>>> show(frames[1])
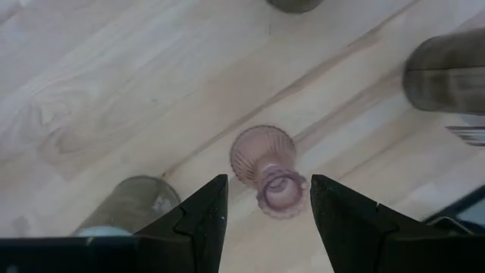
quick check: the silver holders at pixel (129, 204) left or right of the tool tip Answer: left
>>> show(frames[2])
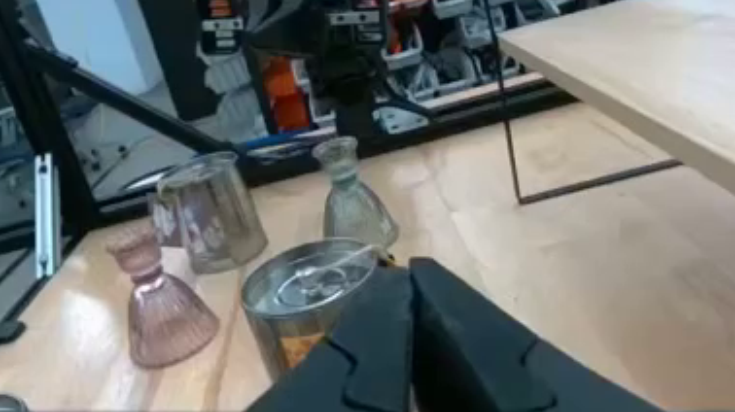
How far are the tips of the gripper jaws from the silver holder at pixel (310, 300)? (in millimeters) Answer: 211
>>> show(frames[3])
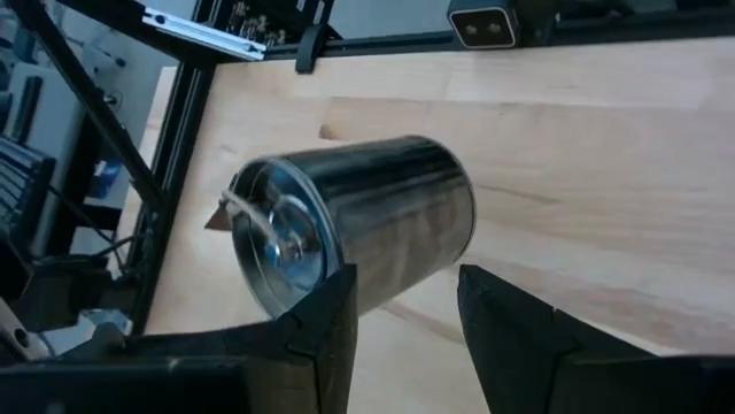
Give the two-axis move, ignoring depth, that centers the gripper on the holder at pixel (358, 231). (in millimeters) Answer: left: 15, up: 4
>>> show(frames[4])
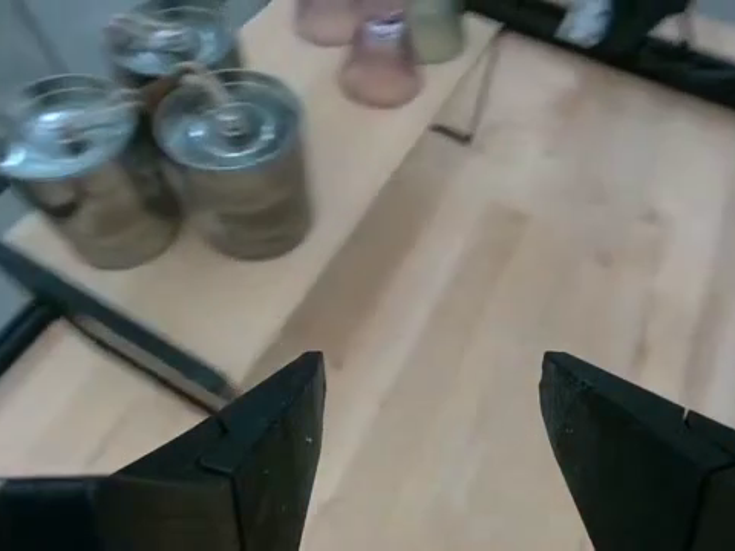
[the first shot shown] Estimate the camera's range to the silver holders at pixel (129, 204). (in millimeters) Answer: 199
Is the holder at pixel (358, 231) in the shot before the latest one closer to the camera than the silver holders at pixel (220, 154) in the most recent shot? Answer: yes
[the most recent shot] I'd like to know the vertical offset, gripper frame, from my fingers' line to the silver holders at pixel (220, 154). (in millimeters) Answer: up: 30
